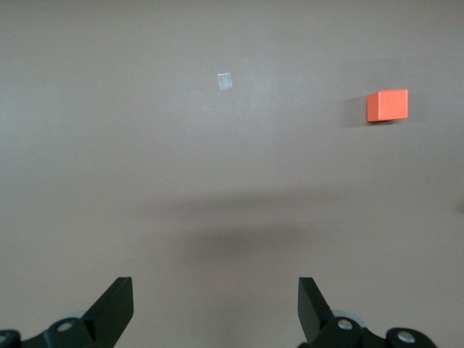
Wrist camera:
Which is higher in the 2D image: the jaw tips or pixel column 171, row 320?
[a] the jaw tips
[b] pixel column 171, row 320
[a] the jaw tips
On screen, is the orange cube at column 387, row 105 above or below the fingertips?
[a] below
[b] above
[b] above
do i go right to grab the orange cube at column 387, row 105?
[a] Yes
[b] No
[a] Yes
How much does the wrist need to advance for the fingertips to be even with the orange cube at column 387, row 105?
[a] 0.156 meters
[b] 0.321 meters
[b] 0.321 meters
